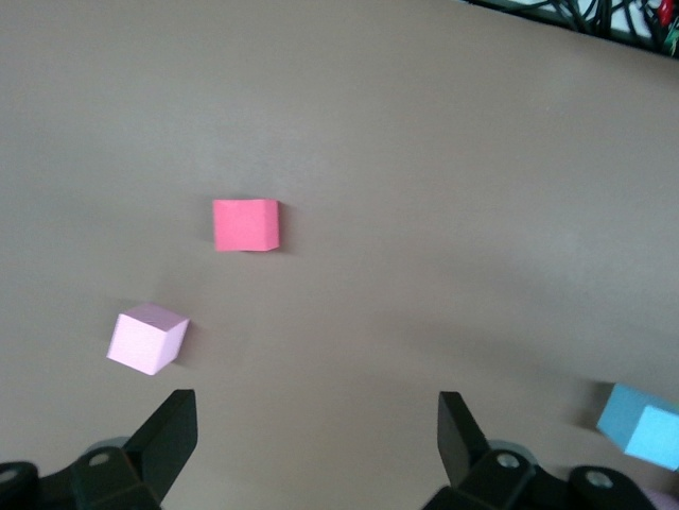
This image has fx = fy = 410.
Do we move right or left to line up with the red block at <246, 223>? left
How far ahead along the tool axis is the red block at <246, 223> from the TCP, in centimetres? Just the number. 31.0
